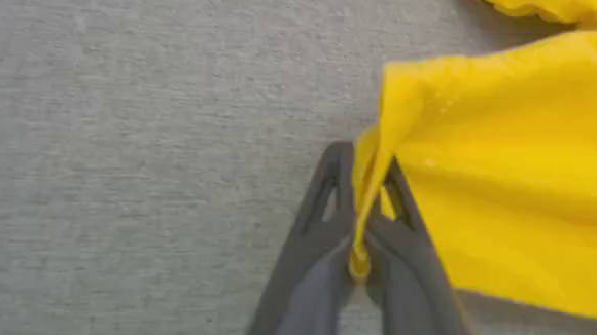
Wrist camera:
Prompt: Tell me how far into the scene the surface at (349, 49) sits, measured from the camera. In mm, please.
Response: 179

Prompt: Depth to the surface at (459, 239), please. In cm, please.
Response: 14.9

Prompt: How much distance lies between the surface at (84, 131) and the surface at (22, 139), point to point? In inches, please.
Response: 0.7

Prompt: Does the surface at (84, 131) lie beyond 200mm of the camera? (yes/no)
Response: no

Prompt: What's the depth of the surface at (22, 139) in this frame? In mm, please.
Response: 152

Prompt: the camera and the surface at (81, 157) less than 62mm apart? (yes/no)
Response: no

